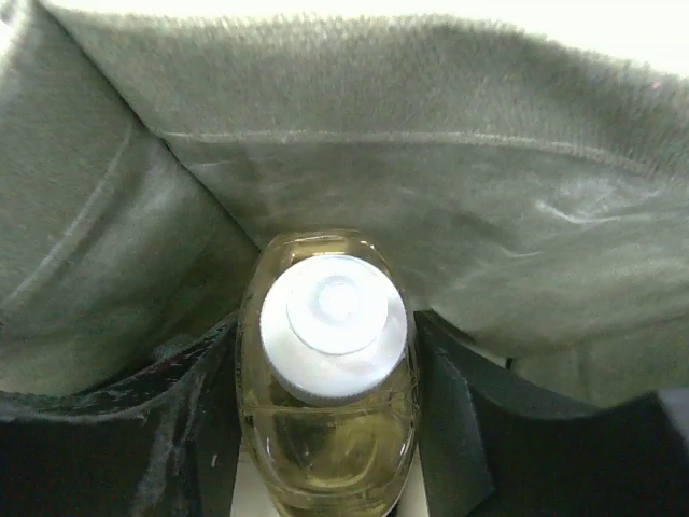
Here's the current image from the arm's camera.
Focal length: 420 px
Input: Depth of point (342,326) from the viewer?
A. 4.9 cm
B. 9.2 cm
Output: B.
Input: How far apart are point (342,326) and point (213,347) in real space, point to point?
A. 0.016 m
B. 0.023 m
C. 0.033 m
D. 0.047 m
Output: C.
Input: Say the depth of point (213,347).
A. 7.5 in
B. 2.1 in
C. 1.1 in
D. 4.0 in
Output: D.
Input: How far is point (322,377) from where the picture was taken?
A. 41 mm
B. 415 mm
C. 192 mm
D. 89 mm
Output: D.
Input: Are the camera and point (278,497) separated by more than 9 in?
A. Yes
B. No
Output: B.
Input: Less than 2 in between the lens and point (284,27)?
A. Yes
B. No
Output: B.
